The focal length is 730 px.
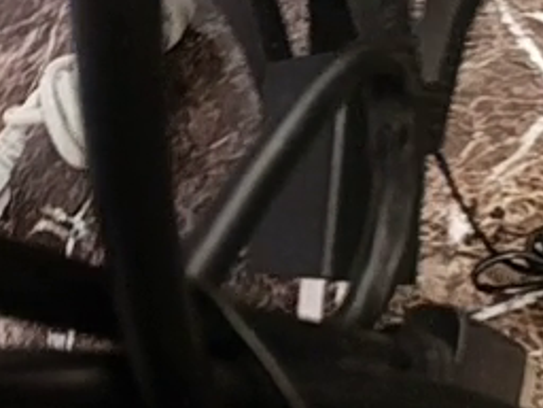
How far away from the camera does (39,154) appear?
1.197 ft

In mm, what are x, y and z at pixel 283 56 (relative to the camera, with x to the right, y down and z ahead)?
(3, -35, 171)

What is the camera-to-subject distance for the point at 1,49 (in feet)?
1.447

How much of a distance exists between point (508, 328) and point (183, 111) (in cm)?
18.7

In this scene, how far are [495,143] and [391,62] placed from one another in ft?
0.463

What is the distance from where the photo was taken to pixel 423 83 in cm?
15.5

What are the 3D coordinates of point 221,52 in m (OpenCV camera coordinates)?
(-0.026, -0.076, 0.361)

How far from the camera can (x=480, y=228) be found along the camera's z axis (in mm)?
256

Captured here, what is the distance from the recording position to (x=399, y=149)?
15.3cm

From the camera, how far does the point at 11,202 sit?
352mm

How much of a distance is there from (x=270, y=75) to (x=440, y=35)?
41mm

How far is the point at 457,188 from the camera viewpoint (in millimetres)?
268

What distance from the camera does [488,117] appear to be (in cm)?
28.2

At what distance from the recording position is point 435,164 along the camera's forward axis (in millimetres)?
278

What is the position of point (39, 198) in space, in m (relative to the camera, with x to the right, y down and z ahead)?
(-0.114, -0.002, 0.346)
